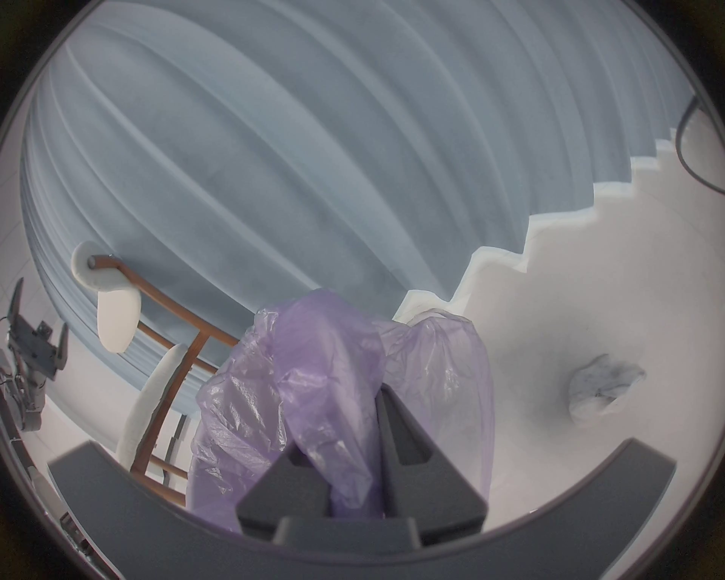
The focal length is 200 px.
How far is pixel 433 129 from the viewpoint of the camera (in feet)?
0.857

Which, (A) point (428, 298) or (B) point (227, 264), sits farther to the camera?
(A) point (428, 298)

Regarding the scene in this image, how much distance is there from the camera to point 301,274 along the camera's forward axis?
370 mm

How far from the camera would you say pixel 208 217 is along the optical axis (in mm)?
356

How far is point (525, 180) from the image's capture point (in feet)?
1.034

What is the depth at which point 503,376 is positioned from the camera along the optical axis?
10.74 inches

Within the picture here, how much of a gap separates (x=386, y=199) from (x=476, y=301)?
0.963ft

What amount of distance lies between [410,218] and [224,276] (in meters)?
0.412

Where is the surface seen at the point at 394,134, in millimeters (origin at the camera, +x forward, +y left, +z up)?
(270, -53, 256)

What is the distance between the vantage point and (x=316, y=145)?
0.752ft

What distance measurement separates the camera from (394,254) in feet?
1.330

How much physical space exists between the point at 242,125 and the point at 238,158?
70 millimetres

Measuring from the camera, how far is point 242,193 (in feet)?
0.949

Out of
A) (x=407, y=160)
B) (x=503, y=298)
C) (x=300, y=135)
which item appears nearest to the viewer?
(x=300, y=135)

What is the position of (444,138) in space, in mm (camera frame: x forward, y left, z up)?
(265, -139, 256)

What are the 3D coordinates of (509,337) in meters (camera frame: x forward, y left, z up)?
(0.301, -0.269, -0.086)

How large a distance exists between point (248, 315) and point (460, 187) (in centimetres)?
65.7

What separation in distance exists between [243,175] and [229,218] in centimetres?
8.1

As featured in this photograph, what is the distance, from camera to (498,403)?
0.253 meters

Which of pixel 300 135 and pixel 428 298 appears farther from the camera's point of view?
pixel 428 298

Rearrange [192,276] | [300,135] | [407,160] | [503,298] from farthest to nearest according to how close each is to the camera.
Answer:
[192,276], [503,298], [407,160], [300,135]

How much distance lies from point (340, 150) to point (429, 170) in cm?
18.4

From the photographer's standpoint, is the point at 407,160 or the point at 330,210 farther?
the point at 330,210
